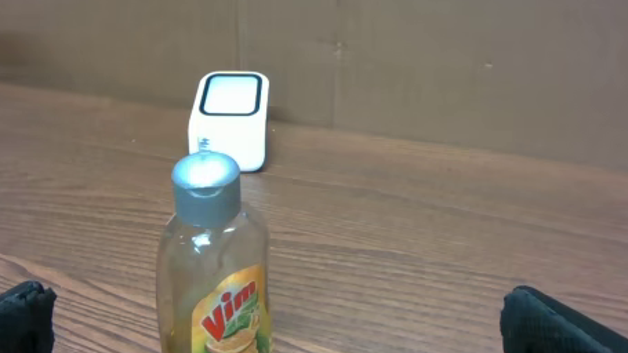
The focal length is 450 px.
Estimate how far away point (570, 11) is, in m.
0.501
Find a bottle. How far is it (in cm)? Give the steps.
Position in the image: (214, 310)
Opposite edges: (158, 274), (266, 271)
Size in pixels = √((266 − 158)² + (274 − 271)²) = 108 px
Actual size ≈ 5.4 cm
Depth = focal length × actual size / size in pixels = 450 × 5.4 / 108 = 22.5 cm
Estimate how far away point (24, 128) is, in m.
0.646
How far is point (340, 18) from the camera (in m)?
0.593
